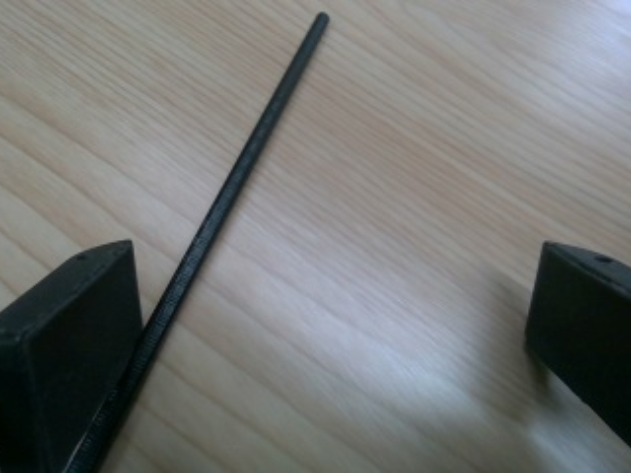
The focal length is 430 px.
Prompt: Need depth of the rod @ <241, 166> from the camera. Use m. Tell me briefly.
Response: Estimated at 0.113 m.

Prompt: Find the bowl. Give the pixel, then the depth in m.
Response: I can't find the bowl in this picture.

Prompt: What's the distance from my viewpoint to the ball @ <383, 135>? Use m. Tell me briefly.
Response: I don't see the ball anywhere in the frame.

